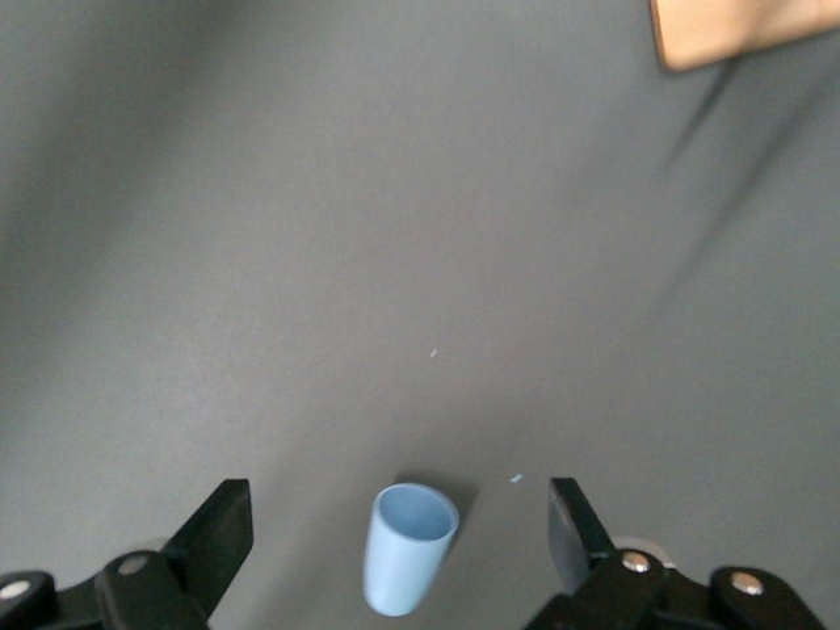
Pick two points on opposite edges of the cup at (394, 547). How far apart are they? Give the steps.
True span ≈ 7.2 cm
Opposite edges: (366, 541), (443, 560)
Span in pixels = √((443 - 366)² + (560 - 541)²) = 79 px
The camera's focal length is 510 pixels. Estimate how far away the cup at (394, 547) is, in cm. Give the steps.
Distance from the camera = focal length × true span / span in pixels = 510 × 7.2 / 79 = 46.5 cm
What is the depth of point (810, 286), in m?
0.466
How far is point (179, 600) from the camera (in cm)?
8.7
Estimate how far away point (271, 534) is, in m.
0.520
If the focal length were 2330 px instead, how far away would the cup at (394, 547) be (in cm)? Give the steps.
Distance from the camera = focal length × true span / span in pixels = 2330 × 7.2 / 79 = 212.4 cm
